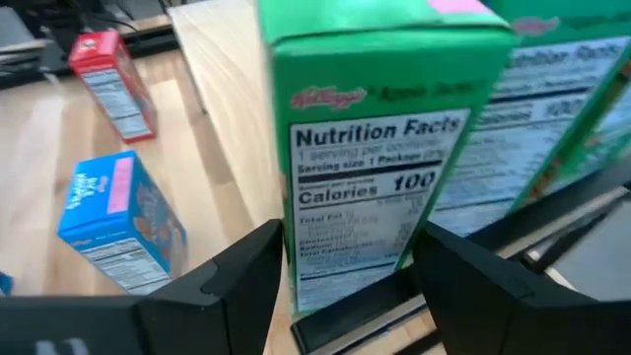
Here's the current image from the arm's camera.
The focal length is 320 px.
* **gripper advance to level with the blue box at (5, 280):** 15.4 cm.
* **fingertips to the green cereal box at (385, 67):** 6.7 cm.
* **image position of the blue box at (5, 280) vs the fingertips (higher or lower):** Lower.
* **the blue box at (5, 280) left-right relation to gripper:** Left.
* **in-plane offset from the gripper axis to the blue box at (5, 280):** 31.2 cm to the left, 14.2 cm down.
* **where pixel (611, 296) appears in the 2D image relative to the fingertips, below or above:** Below.
